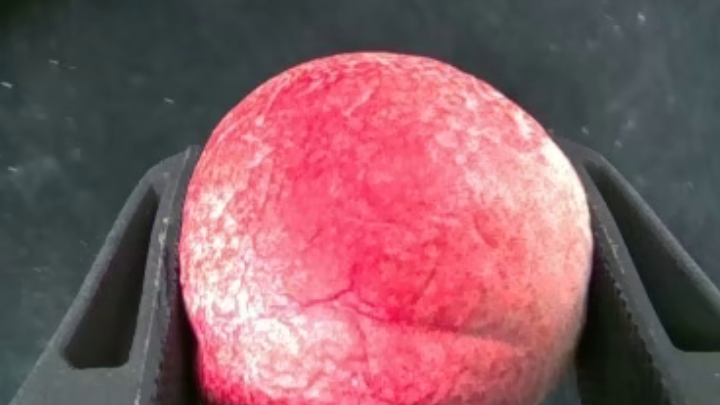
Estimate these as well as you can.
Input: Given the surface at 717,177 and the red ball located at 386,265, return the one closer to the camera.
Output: red ball located at 386,265
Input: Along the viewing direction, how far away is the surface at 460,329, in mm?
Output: 82
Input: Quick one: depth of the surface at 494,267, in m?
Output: 0.084
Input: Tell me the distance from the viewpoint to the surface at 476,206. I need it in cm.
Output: 8.5
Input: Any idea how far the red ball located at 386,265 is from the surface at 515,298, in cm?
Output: 1.8
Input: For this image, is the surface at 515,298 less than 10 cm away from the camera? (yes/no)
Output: Yes
